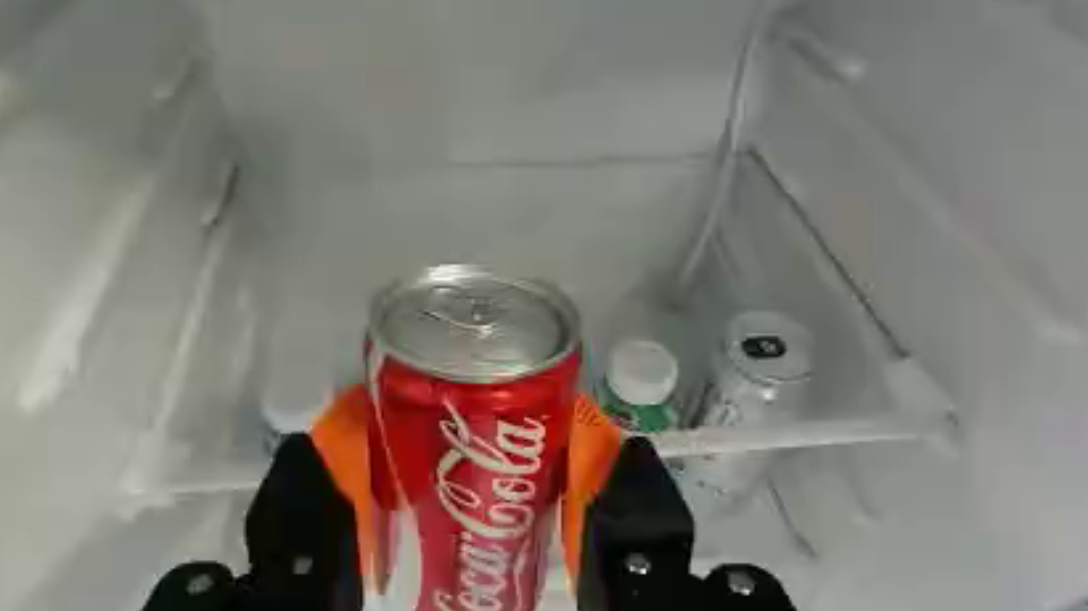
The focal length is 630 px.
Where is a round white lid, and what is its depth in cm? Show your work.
Pixel: (641, 363)
Opposite edges: (607, 371), (676, 371)
Size in the image = 676 − 607 = 69 px
Real size ≈ 3.9 cm
Depth = focal length × real size / size in the image = 630 × 3.9 / 69 = 35.6 cm
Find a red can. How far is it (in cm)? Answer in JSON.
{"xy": [459, 522], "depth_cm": 16.6}
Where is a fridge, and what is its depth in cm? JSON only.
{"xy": [75, 33], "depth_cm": 25.9}
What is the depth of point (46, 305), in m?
0.232
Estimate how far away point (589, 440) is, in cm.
16.5
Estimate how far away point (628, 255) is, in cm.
54.7
